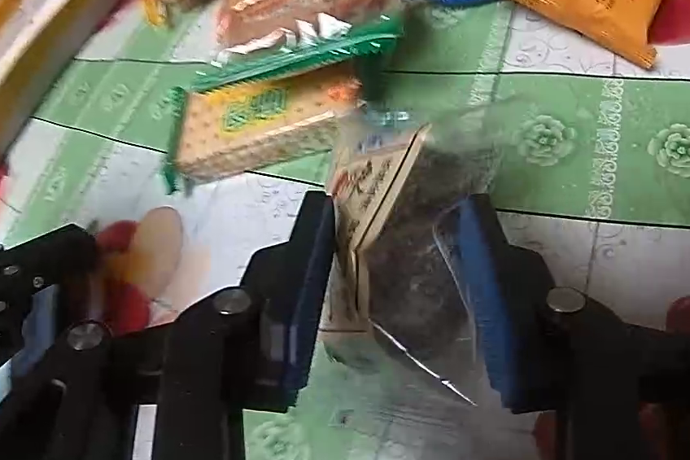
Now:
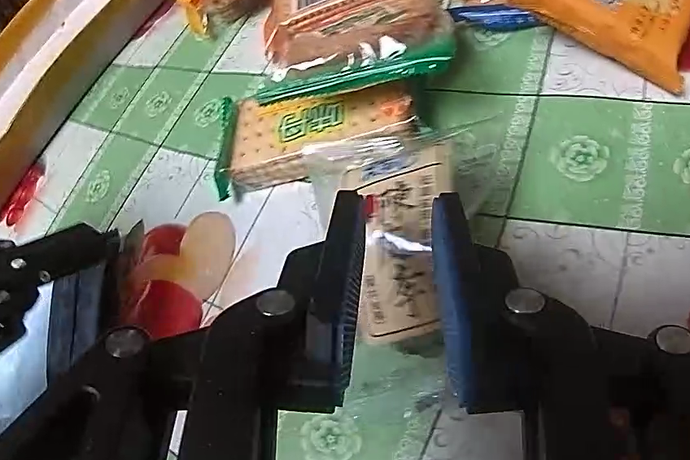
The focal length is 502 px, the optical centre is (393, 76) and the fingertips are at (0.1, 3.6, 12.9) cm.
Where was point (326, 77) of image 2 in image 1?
[268, 60]
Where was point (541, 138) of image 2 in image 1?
[501, 120]
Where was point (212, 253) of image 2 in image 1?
[161, 250]
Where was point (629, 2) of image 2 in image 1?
out of view
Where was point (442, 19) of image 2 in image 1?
out of view
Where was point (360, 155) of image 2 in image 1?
[307, 143]
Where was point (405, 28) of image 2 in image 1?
[351, 6]
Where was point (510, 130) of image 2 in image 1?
[467, 111]
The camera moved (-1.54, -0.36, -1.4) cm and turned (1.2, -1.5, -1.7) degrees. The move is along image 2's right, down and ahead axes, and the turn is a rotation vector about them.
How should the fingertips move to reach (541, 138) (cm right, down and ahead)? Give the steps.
Same point in image 1: (501, 120)
Lens distortion: too large to triangulate
Estimated depth ~ 19.3 cm
Right of the camera ~ 5.9 cm
Down from the camera ~ 2.5 cm
From the fingertips = (right, down, depth) - fingertips = (5.9, 2.5, 19.3) - (0.1, 3.6, 12.9) = (5.8, -1.1, 6.4) cm
Would the fingertips close on that exact spot? no
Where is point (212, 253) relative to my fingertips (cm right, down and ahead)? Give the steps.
Same point in image 1: (161, 250)
Lens distortion: too large to triangulate
Estimated depth ~ 20.6 cm
Right of the camera ~ -8.2 cm
Down from the camera ~ 8.0 cm
From the fingertips = (right, down, depth) - fingertips = (-8.2, 8.0, 20.6) - (0.1, 3.6, 12.9) = (-8.3, 4.4, 7.7) cm
Would the fingertips close on that exact spot? no
